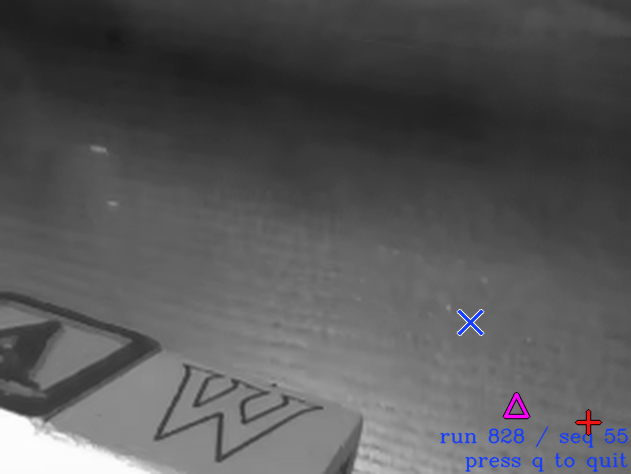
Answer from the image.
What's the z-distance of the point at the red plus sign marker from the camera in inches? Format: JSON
{"result_in": 8}

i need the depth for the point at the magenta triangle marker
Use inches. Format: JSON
{"result_in": 8}

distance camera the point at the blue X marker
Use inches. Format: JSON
{"result_in": 8}

